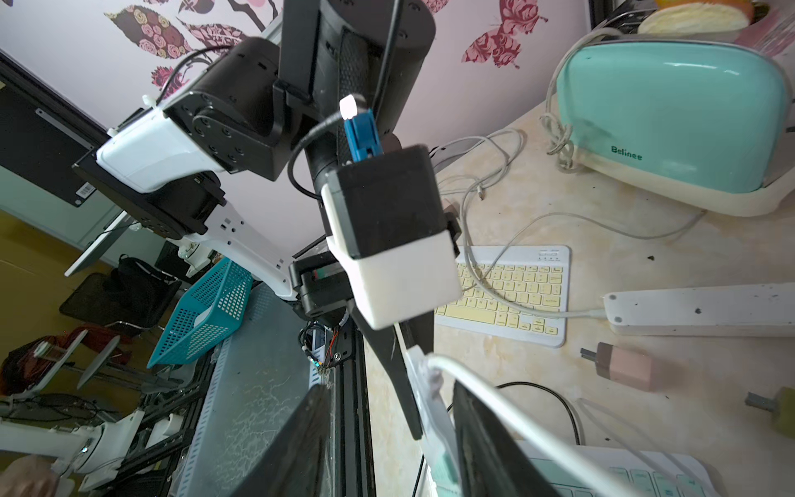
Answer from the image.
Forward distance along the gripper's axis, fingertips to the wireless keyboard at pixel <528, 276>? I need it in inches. 12.1 inches
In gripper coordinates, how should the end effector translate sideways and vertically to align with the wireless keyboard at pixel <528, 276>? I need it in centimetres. right by 21.9 centimetres / down by 15.7 centimetres
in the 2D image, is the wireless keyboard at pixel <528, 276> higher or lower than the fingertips higher
